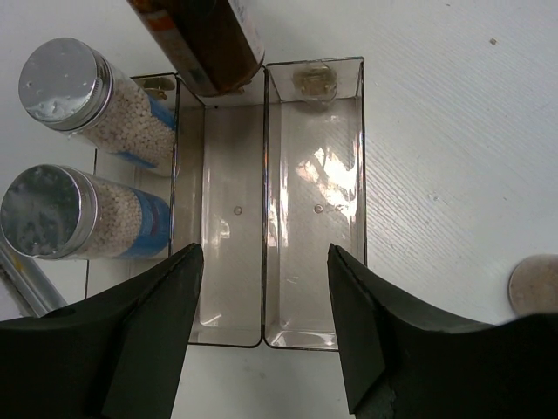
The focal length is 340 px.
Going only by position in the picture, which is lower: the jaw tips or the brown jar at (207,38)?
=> the jaw tips
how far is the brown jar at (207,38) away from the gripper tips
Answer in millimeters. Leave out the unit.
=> 136
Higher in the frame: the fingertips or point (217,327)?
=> the fingertips
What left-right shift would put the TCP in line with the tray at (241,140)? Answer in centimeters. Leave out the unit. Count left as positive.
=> 3.4
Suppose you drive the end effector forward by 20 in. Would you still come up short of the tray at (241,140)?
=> no
